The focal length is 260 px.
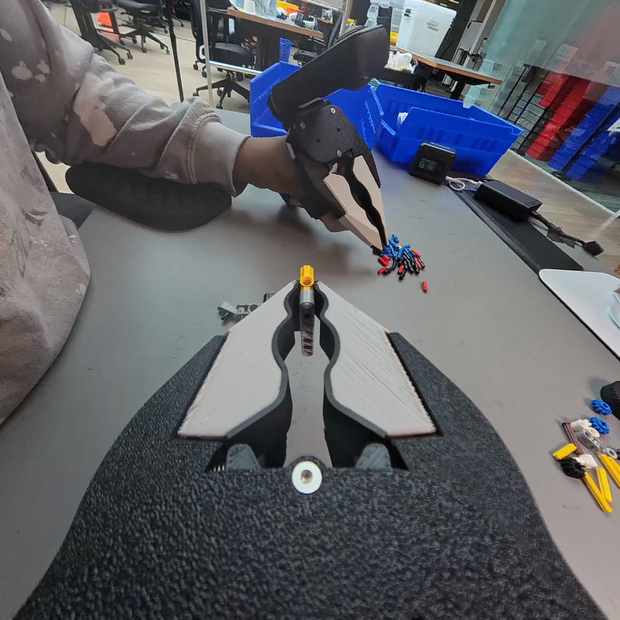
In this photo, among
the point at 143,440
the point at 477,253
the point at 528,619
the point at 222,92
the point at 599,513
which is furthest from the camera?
the point at 222,92

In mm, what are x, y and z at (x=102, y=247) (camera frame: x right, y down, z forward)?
(-207, -62, 259)

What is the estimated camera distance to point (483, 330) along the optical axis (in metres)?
0.28

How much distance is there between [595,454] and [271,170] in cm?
39.6

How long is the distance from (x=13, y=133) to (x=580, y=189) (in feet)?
16.37

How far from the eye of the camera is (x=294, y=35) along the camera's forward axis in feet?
7.38

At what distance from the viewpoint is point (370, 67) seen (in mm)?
188

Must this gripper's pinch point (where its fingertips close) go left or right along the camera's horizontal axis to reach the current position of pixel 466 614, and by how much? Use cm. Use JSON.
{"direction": "right", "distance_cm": 2.2}

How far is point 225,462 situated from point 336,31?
151.47 inches

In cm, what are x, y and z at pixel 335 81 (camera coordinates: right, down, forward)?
(2.0, -17.7, 20.1)

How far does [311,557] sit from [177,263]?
0.894 ft

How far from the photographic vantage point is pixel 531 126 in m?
3.89

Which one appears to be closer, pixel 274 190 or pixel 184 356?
pixel 184 356

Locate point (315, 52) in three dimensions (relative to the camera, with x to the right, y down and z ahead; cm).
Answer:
(5.5, -249.6, 252.1)

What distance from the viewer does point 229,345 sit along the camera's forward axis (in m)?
0.09

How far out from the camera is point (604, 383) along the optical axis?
260 mm

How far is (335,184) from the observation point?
267 millimetres

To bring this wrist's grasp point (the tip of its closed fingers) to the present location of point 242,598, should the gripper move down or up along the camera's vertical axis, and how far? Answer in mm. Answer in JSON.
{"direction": "down", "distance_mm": 57}

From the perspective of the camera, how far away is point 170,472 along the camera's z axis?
0.06 meters

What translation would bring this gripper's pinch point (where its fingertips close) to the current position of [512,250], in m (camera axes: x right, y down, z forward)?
(0.325, -0.082, 0.264)

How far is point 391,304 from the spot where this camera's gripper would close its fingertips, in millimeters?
155

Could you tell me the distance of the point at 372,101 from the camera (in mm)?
514

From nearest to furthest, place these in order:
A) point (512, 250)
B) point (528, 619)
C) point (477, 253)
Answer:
point (528, 619), point (477, 253), point (512, 250)

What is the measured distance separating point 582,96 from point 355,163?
531.2 centimetres

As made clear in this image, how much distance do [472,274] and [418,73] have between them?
3577 millimetres

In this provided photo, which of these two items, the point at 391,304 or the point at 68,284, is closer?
the point at 68,284
